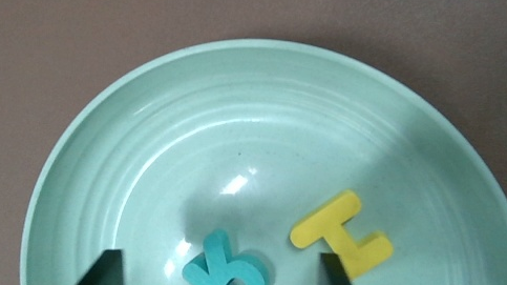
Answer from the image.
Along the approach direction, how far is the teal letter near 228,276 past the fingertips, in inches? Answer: Still 0.3 inches.
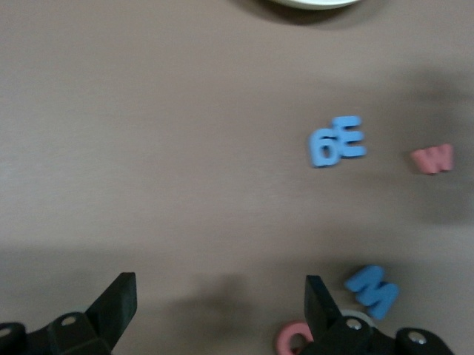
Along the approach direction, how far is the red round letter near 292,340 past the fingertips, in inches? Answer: Still 2.2 inches.
